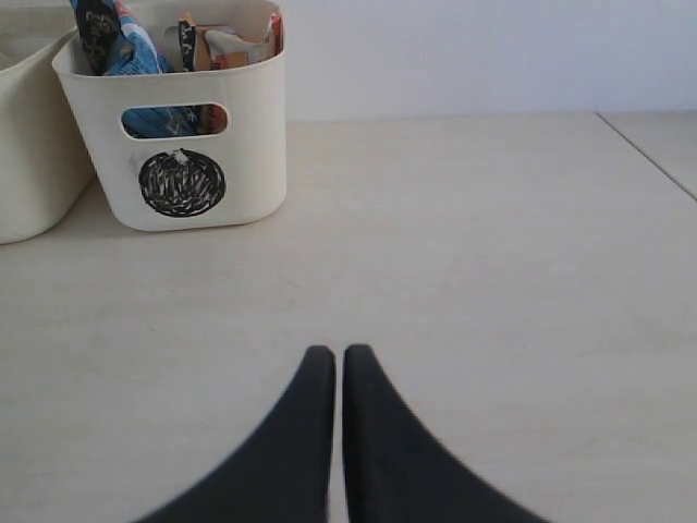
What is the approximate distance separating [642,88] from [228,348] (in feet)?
1.96

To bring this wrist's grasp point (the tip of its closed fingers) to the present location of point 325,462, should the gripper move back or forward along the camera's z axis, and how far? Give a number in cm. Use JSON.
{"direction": "back", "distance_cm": 4.8}

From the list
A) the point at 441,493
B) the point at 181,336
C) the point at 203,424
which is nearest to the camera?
the point at 441,493

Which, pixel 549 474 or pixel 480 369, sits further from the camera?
pixel 480 369

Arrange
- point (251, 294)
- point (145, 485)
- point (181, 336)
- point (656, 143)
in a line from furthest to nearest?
1. point (656, 143)
2. point (251, 294)
3. point (181, 336)
4. point (145, 485)

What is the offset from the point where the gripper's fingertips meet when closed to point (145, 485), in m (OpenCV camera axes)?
(-0.104, 0.096, 0.162)

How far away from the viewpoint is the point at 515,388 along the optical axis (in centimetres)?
33.1

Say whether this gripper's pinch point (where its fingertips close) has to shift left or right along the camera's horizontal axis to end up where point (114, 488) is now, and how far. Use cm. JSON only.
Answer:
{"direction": "left", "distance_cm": 12.0}

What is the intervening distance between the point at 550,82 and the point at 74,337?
1.902ft

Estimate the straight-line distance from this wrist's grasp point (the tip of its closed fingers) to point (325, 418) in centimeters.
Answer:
3.5

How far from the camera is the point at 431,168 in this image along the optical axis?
56.7 centimetres

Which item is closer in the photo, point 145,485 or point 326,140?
point 145,485

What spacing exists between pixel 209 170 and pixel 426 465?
1.285ft

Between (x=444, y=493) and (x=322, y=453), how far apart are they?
0.75 inches

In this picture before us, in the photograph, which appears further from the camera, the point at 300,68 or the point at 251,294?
the point at 300,68

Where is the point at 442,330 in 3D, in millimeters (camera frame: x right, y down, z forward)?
(66, 63, 371)

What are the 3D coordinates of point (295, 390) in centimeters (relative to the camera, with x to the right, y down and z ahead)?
(-0.9, 2.6, 9.4)

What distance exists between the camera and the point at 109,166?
1.406 feet

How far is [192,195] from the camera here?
17.57 inches

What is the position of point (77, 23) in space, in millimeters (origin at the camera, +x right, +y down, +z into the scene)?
(-229, -184, 461)

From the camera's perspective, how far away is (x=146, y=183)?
0.43m

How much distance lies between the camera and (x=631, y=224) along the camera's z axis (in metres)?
0.47

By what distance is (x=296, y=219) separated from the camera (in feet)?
1.61

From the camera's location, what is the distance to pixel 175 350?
1.179 ft

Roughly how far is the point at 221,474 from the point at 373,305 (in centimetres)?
32.6

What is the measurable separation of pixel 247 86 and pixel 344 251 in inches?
5.93

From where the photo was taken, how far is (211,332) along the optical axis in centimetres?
37.2
